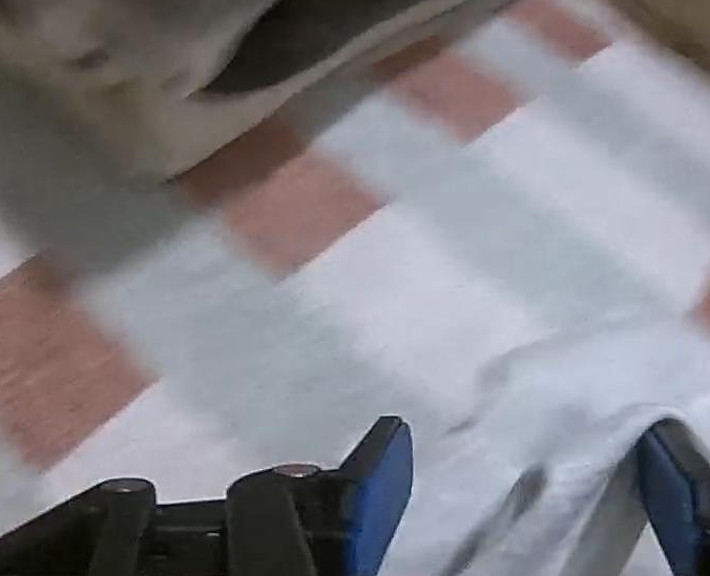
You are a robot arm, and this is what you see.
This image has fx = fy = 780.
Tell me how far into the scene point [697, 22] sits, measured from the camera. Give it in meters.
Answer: ~0.504 meters
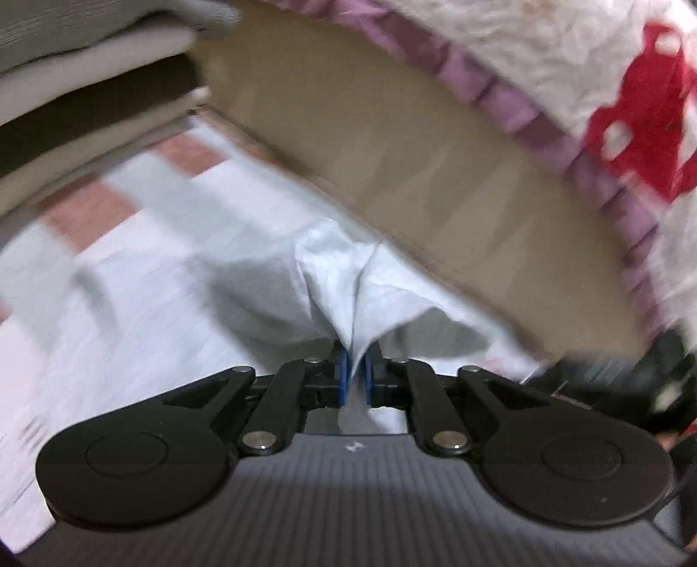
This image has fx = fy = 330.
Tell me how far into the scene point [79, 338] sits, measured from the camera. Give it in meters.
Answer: ~0.135 meters
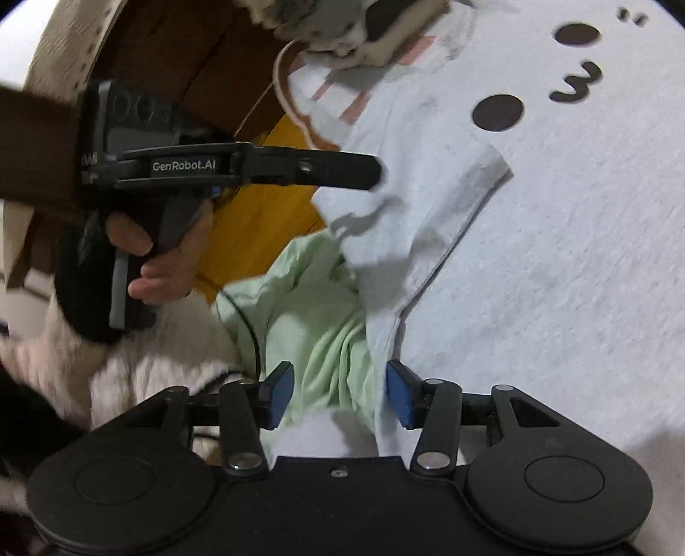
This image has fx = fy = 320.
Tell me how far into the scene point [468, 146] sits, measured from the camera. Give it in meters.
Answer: ~0.217 meters
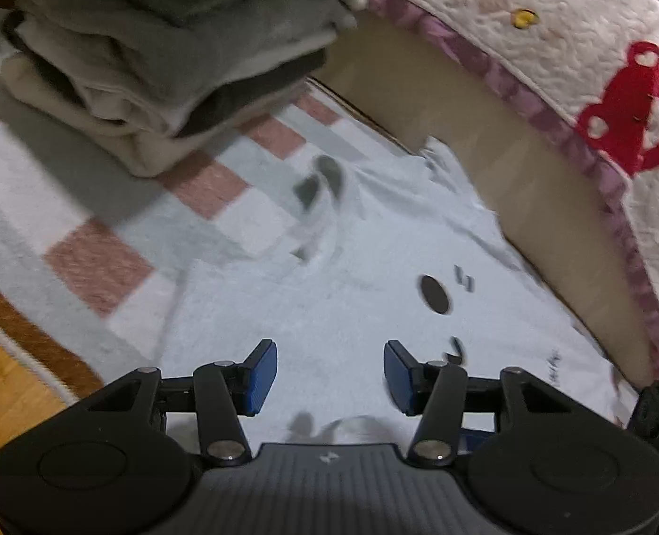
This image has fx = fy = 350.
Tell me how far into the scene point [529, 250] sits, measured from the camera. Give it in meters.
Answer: ~0.574 meters
